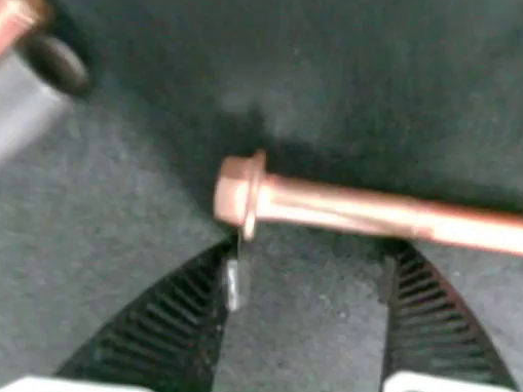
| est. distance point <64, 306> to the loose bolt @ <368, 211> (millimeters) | 109 |
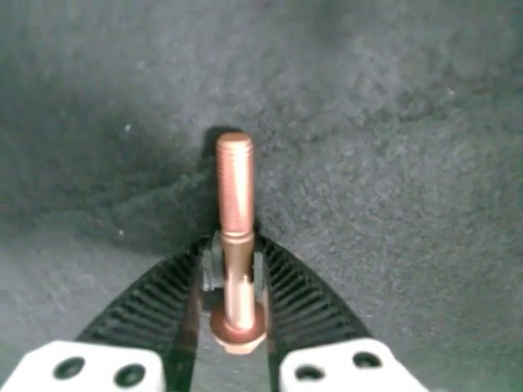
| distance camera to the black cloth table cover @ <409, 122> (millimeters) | 105 |
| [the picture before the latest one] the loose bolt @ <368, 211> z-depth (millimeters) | 114 |
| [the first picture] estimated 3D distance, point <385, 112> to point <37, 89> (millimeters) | 79 |
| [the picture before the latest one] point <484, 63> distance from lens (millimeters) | 98 |
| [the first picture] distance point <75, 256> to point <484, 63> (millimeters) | 127 |
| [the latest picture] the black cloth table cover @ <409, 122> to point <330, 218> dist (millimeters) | 38 |
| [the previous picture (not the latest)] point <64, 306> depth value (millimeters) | 161 |
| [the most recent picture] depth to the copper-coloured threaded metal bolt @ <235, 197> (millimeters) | 111 |
